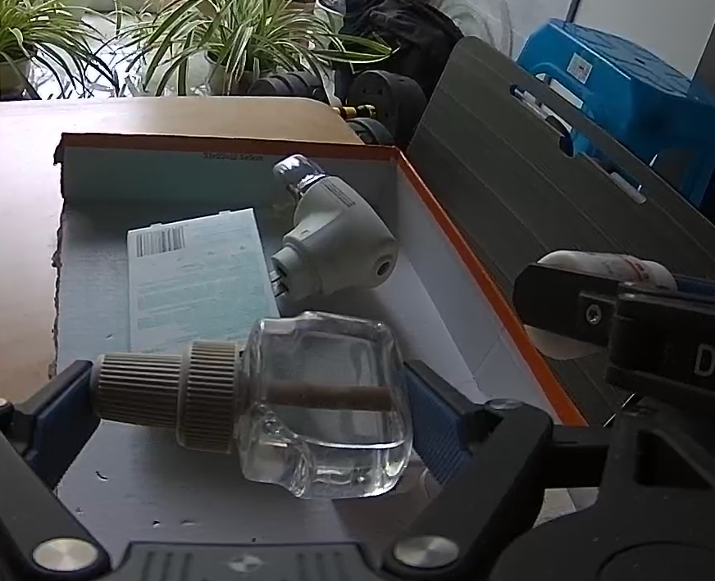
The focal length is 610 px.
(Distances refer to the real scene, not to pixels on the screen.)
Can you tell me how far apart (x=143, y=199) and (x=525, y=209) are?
61.4cm

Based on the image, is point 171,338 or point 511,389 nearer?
point 171,338

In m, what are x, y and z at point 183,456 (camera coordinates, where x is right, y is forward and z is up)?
(-0.073, 0.251, -0.073)

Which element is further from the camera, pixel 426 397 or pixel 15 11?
pixel 15 11

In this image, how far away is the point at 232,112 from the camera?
50.1 cm

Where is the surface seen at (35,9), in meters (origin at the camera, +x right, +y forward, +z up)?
(-0.629, 1.004, 0.561)

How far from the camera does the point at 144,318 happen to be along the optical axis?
0.26 meters

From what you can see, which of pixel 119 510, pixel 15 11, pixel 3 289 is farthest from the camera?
pixel 15 11

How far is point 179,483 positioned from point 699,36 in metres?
1.14

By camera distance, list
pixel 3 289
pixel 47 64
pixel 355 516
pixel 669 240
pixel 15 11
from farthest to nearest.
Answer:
pixel 47 64
pixel 15 11
pixel 669 240
pixel 3 289
pixel 355 516

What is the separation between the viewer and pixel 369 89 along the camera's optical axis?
125.1 cm

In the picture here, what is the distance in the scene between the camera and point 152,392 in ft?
0.42

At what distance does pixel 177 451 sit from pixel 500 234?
2.352ft

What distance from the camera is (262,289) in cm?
27.6

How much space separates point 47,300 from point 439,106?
0.81 meters

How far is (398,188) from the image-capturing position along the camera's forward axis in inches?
16.20

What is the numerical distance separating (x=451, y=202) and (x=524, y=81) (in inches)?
9.02

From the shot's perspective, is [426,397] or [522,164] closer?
[426,397]

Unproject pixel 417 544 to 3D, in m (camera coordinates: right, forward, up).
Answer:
(0.008, 0.067, -0.029)

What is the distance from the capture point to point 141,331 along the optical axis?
0.841 feet

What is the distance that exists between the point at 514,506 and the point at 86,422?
91 millimetres

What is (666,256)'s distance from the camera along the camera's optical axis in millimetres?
669

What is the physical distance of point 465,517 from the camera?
0.236 ft
